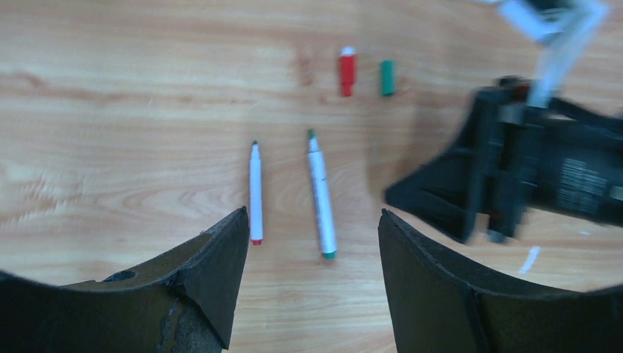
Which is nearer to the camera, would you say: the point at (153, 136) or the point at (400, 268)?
For the point at (153, 136) versus the point at (400, 268), closer to the camera is the point at (400, 268).
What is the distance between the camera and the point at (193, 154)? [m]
The point at (193, 154) sits 0.262 meters from the camera.
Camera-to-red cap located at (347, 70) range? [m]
The z-distance from the camera to the red cap located at (347, 70) is 0.271 meters.
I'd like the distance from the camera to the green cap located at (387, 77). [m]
The distance from the camera to the green cap located at (387, 77) is 0.282 meters.
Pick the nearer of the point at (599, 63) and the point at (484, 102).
Measured from the camera, the closer of the point at (599, 63) and the point at (484, 102) is the point at (484, 102).
